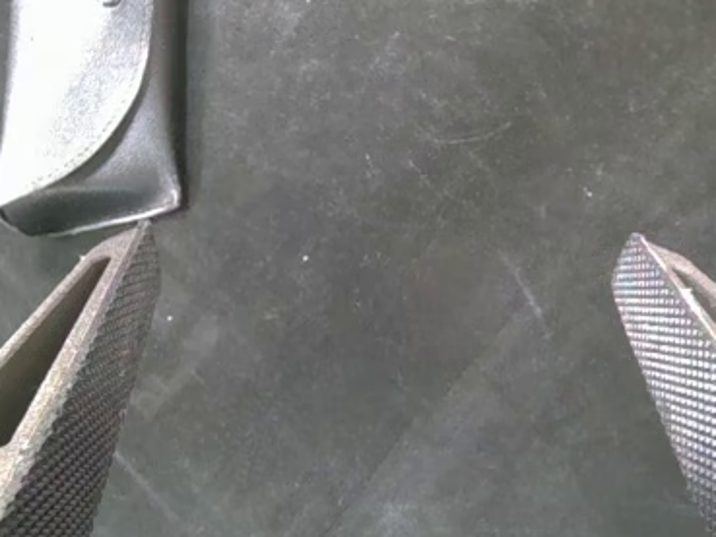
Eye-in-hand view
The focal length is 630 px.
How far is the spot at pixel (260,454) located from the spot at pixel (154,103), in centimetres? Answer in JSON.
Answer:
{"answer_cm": 14.5}
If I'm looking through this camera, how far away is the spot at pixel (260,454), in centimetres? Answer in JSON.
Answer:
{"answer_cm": 23.6}
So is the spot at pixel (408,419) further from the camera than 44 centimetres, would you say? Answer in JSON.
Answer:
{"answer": false}
